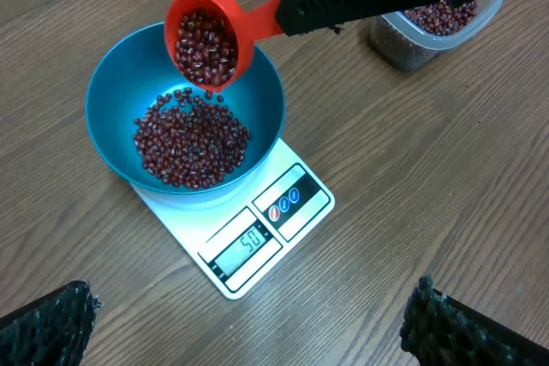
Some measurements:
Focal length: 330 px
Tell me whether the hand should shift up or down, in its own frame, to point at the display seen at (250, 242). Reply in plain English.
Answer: In the gripper frame, pointing straight at the display seen at (250, 242) requires the gripper to move down.
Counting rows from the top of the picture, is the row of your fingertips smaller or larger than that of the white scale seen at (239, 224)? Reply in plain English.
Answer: The row number is larger for the fingertips.
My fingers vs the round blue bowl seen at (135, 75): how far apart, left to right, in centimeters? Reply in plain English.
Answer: The left/right displacement of the round blue bowl seen at (135, 75) relative to the tool tip is 11.7 cm left.
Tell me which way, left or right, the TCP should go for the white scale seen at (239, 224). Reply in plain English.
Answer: To bring the tool in line with the white scale seen at (239, 224), nudge it left.
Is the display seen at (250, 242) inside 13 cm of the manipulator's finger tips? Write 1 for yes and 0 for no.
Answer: 0
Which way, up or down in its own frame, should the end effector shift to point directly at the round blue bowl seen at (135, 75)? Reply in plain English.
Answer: In gripper coordinates, the vertical direction toward the round blue bowl seen at (135, 75) is up.
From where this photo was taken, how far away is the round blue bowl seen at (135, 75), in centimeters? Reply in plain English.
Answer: The round blue bowl seen at (135, 75) is at a depth of 31.8 cm.
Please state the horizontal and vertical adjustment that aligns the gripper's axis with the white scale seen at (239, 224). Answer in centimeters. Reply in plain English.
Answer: The alignment correction needed for the white scale seen at (239, 224) in the gripper's frame is 1.7 cm left and 10.9 cm down.
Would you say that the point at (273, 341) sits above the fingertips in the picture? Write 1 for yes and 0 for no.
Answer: 0.
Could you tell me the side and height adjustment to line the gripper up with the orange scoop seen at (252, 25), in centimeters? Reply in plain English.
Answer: To point right at the orange scoop seen at (252, 25), I need to shift 0.2 cm left and 7.0 cm up.
